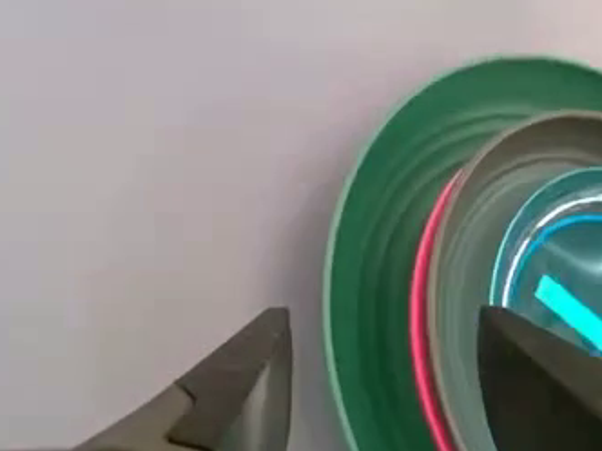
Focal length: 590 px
3D dist point column 555, row 404 to point column 523, row 428: 11 millimeters
estimated depth of point column 555, row 404: 75 millimeters
greater camera distance (point column 213, row 337, point column 563, row 444): point column 213, row 337
est. distance point column 563, row 444 to point column 597, row 24: 349 millimeters
